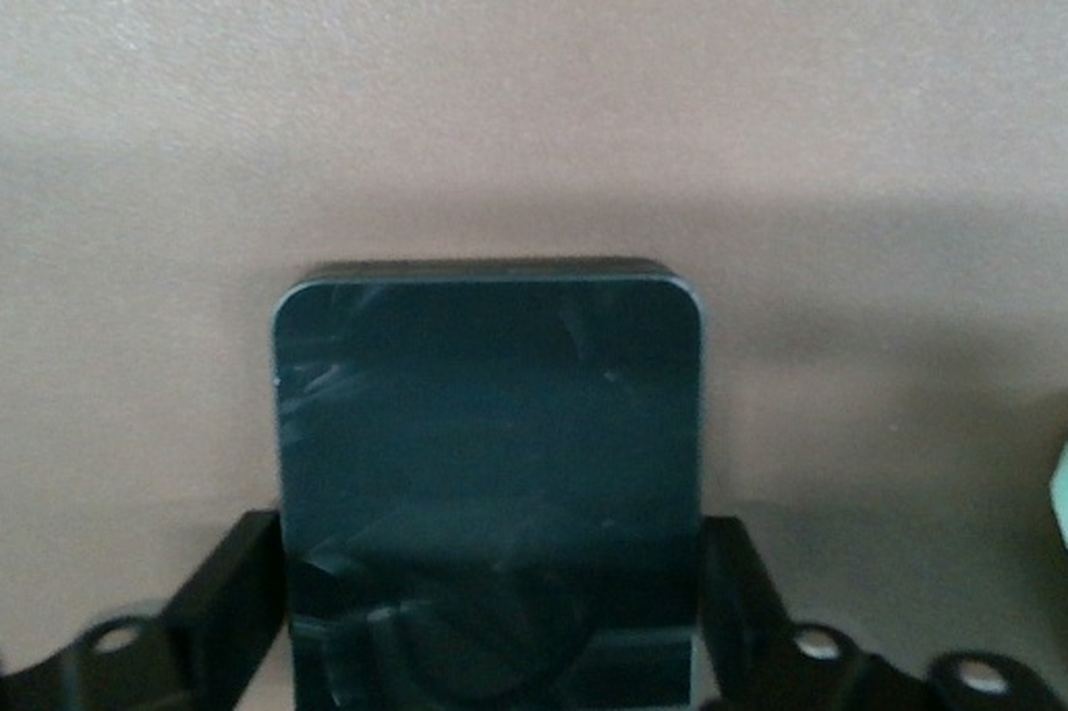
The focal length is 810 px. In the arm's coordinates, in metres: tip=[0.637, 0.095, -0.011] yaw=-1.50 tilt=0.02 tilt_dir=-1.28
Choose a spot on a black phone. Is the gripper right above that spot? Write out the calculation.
Black phone: pixel (486, 459)
Going straight down, the gripper lands at: (499, 543)
Error right in the image ≈ -0.001 m
Error up in the image ≈ 0.028 m
Image right, in the arm's axes = (cos(yaw), sin(yaw)) = (cos(-1.50), sin(-1.50)) = (0.071, -0.997)
Image up, in the arm's axes = (-sin(yaw), cos(yaw)) = (0.997, 0.071)
Move = error right × image right + error up × image up = -0.001 × (0.071, -0.997) + 0.028 × (0.997, 0.071) = (0.028, 0.003) m
New position = tip + move = (0.637, 0.095) + (0.028, 0.003) = (0.665, 0.098) m
Distance to move = √(0.028² + 0.003²) = 0.028 m
Lined up (within 0.02 m)? 0.028 ≥ 0.02, so no
